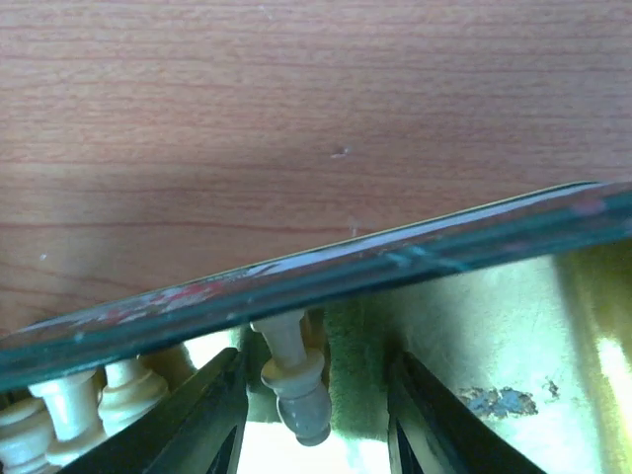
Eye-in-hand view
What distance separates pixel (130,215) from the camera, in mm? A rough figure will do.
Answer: Roughly 102mm
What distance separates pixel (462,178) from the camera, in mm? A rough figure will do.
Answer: Roughly 95mm
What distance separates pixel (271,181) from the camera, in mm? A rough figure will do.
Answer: Roughly 99mm
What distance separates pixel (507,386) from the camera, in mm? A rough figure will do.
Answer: Roughly 96mm
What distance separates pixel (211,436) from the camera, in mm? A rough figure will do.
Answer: Roughly 69mm
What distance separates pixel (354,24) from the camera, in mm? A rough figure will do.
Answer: Roughly 94mm
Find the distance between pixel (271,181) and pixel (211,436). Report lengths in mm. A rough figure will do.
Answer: Roughly 59mm
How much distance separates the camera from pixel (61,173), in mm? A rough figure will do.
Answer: Roughly 103mm
